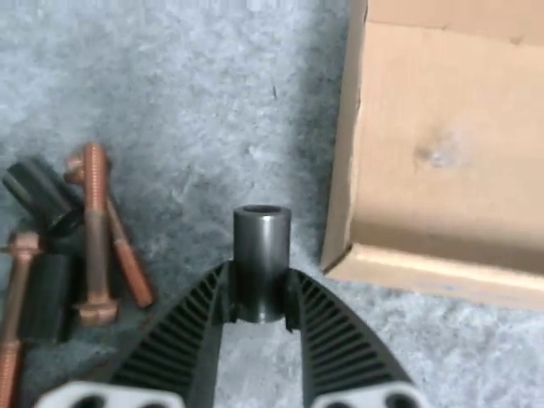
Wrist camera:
1. How broad is the dark tube at [261, 225]? A rough figure will do. Reply in plain English.
I'd say 2 centimetres.
2. Please tell me how long the dark tube at [261, 225] is. A rough figure will do. Reply in plain English.
4 centimetres or so.
